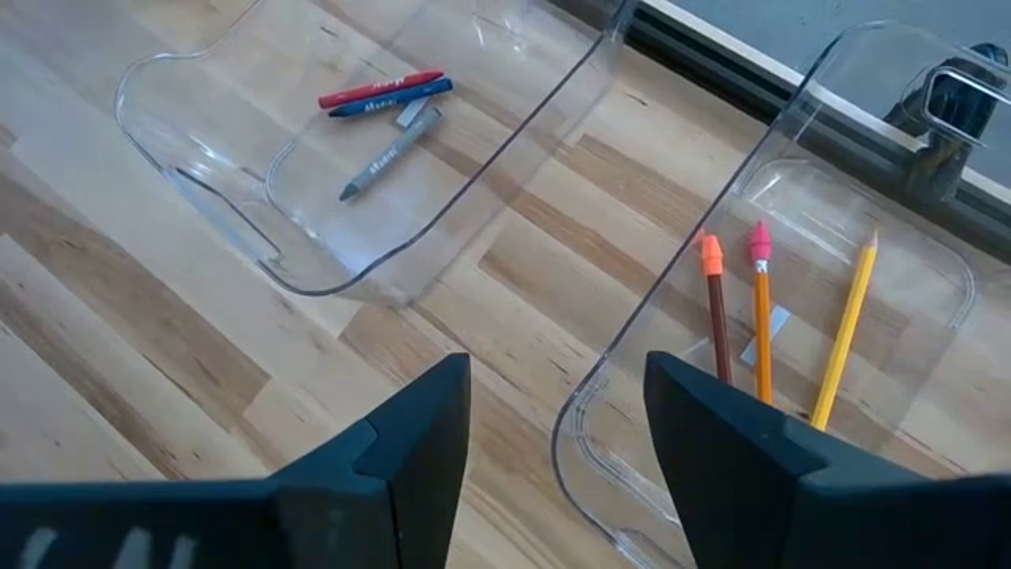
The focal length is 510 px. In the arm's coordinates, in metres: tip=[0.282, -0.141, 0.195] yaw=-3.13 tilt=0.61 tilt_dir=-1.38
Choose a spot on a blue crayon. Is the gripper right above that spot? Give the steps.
Blue crayon: pixel (439, 86)
Going straight down, the gripper lands at: (576, 397)
Error right in the picture ≈ -0.088 m
Error up in the picture ≈ 0.210 m
Picture right, in the arm's axes = (cos(yaw), sin(yaw)) = (cos(-3.13), sin(-3.13)) = (-1.000, -0.012)
Picture up, in the arm's axes = (-sin(yaw), cos(yaw)) = (0.012, -1.000)
Move = error right × picture right + error up × picture up = -0.088 × (-1.000, -0.012) + 0.210 × (0.012, -1.000) = (0.091, -0.209) m
Target = tip + move = (0.282, -0.141) + (0.091, -0.209) = (0.373, -0.350) m
Length of the move = √(0.091² + (-0.209)²) = 0.228 m
Lined up (within 0.02 m)? 0.228 ≥ 0.02, so no
